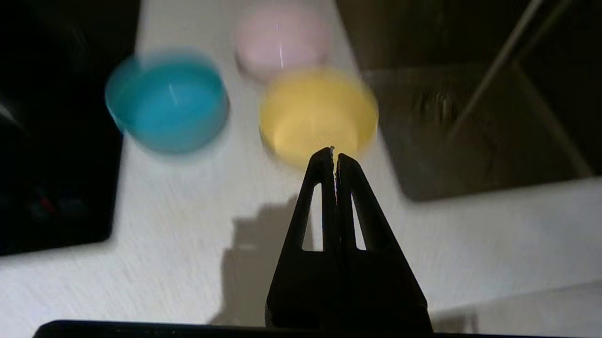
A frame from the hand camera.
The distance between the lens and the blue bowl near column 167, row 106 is 36.7 centimetres.
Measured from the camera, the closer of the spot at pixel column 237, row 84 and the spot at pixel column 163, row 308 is the spot at pixel column 163, row 308.
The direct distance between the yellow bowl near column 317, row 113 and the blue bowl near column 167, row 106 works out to 18.1 centimetres.
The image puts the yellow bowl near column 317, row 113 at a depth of 37.2 centimetres.
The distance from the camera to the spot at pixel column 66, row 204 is 30.7 centimetres.
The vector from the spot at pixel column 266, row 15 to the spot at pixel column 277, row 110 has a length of 16.0 centimetres.
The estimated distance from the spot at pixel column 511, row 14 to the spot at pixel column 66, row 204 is 84.1 centimetres.
